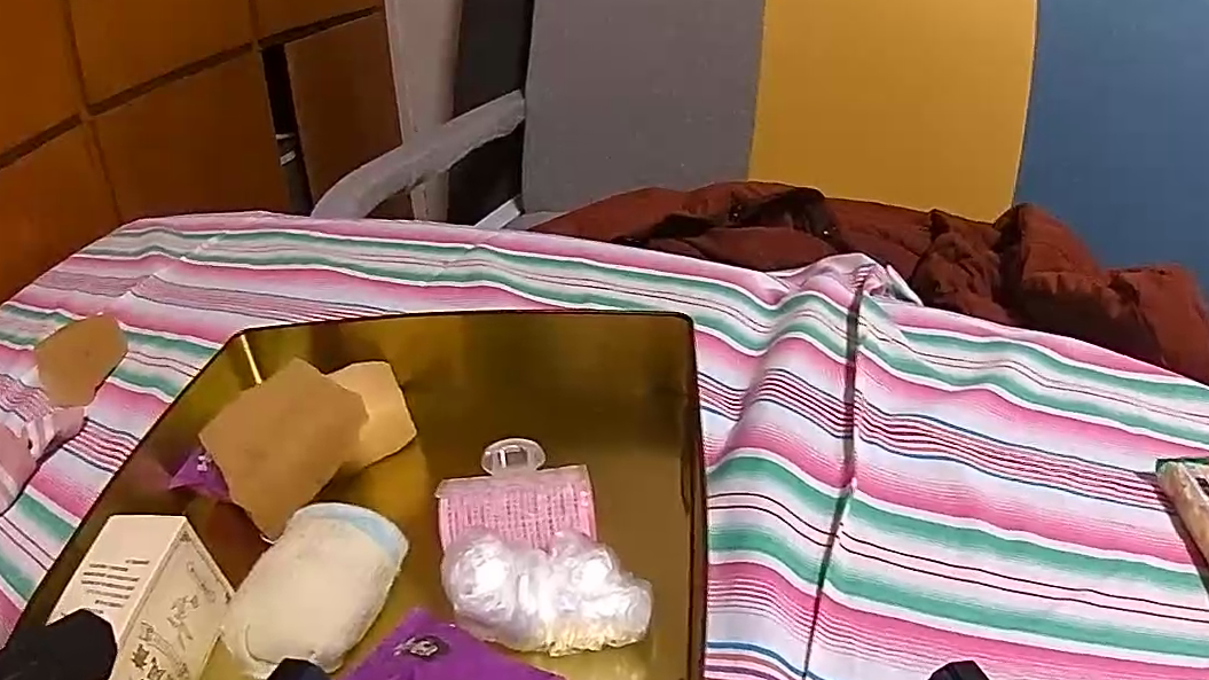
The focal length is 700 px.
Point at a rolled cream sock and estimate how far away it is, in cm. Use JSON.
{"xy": [314, 600], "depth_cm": 24.0}
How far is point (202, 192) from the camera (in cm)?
101.7
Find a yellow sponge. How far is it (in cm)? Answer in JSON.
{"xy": [285, 442], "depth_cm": 28.3}
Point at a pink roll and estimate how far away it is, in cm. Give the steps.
Pixel: (520, 506)
Opposite edges: (437, 499), (591, 488)
Size in the image = sqrt((591 - 437)**2 + (499 - 488)**2) = 154 px
Real size ~ 6.6 cm
Depth = focal length * real size / size in the image = 700 * 6.6 / 154 = 30.0 cm
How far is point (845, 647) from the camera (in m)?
0.27
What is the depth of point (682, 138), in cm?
92.6
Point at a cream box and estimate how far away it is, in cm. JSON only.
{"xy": [143, 641], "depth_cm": 21.5}
